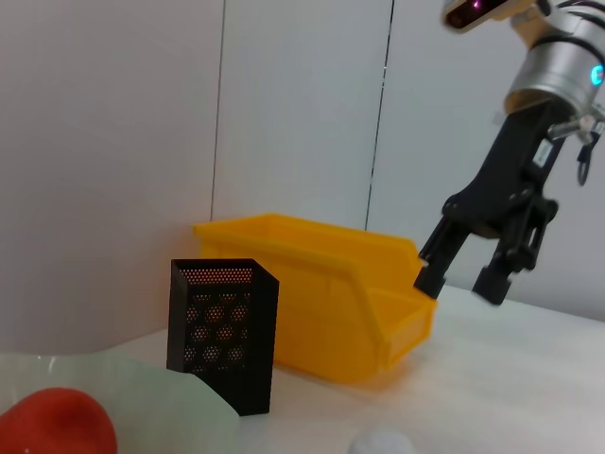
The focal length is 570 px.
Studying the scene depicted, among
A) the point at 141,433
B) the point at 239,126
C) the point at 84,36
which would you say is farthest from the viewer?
the point at 239,126

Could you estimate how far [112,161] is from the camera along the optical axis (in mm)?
520

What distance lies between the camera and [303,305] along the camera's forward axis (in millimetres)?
525

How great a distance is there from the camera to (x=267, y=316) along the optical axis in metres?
0.448

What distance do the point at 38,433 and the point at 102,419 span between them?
48mm

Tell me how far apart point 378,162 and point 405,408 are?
0.551 metres

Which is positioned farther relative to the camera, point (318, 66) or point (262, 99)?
point (318, 66)

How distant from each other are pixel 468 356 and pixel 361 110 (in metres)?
0.448

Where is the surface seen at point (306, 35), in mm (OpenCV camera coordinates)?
(14, -252, 751)

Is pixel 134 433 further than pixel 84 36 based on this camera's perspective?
No

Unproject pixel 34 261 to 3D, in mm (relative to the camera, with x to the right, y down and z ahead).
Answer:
(-212, 26, 472)

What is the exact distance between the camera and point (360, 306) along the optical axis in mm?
489

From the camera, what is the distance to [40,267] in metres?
0.477

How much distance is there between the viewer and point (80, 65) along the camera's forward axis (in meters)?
0.476

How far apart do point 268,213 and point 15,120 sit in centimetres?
31.2

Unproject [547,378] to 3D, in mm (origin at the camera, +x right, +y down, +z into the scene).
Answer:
(252, 150, 584)

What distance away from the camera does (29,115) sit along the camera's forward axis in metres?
0.446

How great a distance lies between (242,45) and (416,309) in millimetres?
345

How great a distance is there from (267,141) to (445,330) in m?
0.318

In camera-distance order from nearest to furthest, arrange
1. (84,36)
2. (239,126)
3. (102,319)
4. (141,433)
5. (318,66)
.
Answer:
(141,433) < (84,36) < (102,319) < (239,126) < (318,66)

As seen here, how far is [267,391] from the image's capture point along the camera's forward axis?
1.511 feet

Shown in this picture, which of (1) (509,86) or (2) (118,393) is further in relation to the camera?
(1) (509,86)

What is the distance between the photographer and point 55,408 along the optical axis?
328 mm
